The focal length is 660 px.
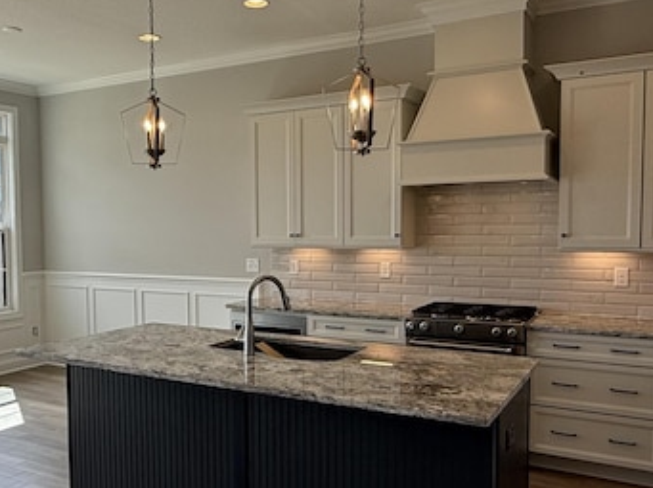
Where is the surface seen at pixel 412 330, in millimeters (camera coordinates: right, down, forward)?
(543, 560, 4327)

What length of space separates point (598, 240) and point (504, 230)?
659 millimetres

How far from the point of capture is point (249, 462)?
2.88 m

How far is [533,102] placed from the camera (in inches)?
166

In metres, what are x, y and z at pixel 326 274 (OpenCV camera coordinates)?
(-0.01, 0.25, 5.32)

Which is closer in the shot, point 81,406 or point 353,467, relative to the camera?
point 353,467

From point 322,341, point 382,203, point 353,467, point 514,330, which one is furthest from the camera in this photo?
point 382,203

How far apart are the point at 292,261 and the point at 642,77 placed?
9.03 feet

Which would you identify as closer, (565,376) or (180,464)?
(180,464)

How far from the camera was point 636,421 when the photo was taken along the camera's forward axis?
12.7 feet

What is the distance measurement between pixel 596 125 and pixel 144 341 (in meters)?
2.94

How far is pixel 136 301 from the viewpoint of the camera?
20.8ft

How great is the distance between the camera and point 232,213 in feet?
19.0

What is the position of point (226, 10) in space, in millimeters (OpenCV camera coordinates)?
(-678, -1565, 4411)

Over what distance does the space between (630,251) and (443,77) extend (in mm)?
1589

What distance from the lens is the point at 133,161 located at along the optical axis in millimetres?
6332

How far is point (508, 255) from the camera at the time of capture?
4697mm

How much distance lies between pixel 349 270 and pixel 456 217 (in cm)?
93

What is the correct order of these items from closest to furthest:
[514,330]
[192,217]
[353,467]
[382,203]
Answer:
[353,467] → [514,330] → [382,203] → [192,217]

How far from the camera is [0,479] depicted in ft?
12.2

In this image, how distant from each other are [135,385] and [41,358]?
1.53ft

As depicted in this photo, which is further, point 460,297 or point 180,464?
point 460,297

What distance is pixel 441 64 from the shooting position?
177 inches
